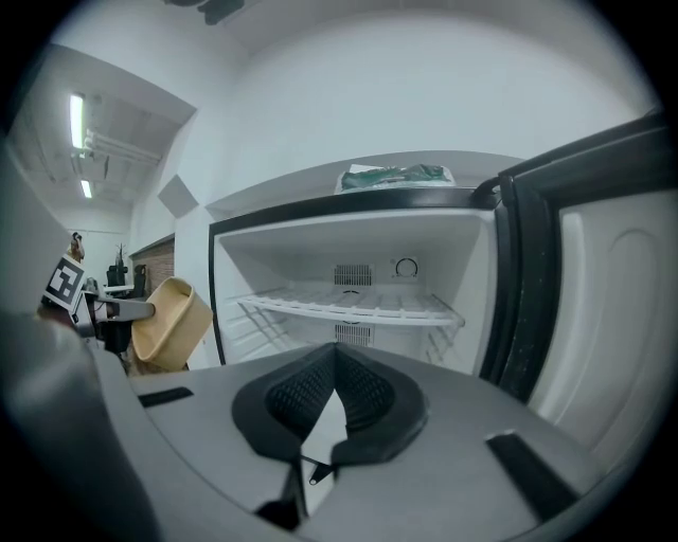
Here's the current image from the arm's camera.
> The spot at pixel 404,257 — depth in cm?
33.2 centimeters
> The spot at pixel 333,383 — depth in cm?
9.8 centimeters
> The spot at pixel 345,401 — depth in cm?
8.9 centimeters
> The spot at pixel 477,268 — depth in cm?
13.2 centimeters
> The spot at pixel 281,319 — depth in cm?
39.6 centimeters
